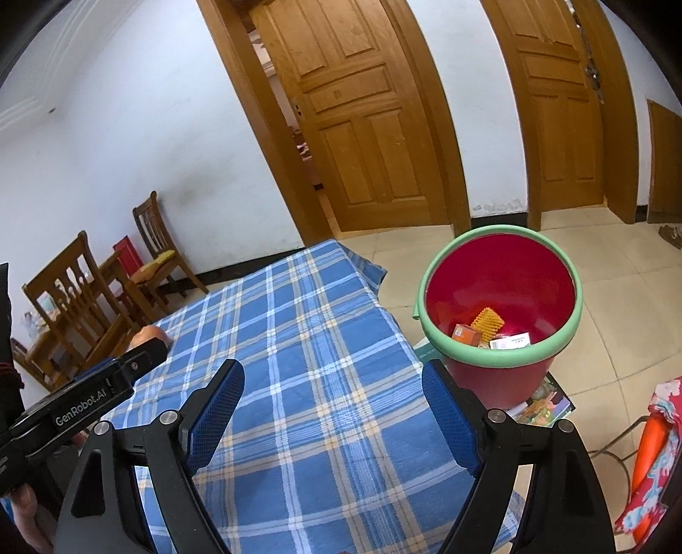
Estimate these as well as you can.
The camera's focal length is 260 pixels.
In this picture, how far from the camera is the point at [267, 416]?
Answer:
The camera is 0.252 metres from the point at [267, 416].
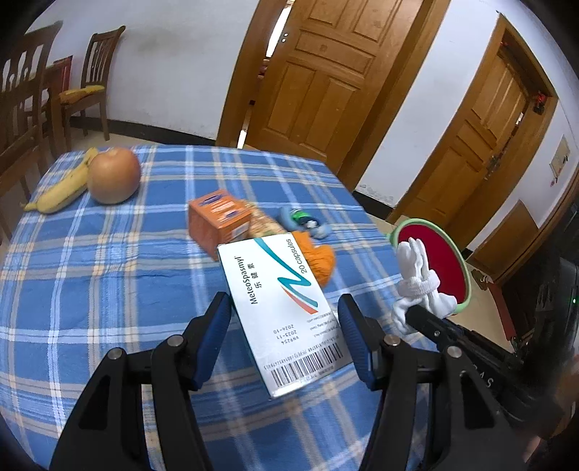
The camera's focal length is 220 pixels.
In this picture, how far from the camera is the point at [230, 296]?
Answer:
The camera is 0.113 metres from the point at [230, 296].
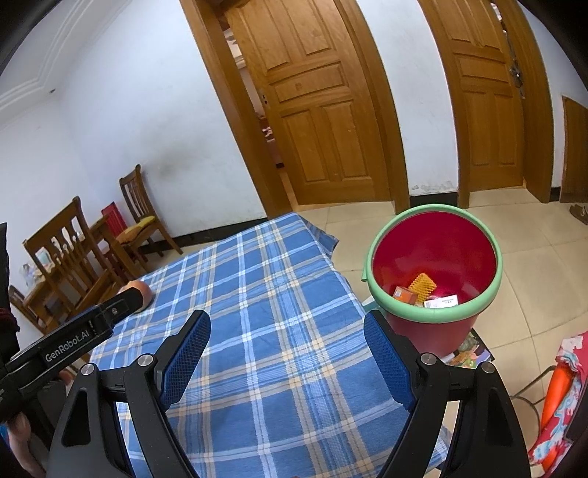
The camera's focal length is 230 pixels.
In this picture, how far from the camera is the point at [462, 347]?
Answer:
The camera is 0.372 metres from the point at [462, 347].
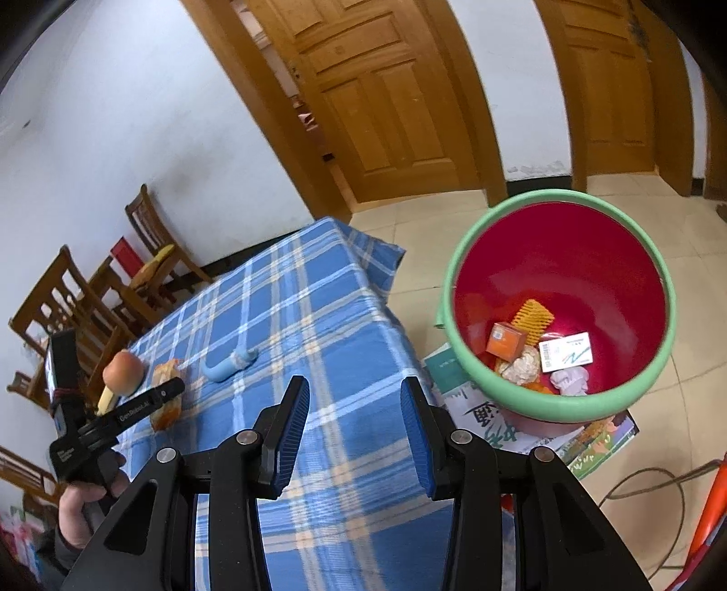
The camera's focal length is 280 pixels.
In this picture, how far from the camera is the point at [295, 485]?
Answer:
The camera is 0.163 metres from the point at [295, 485].
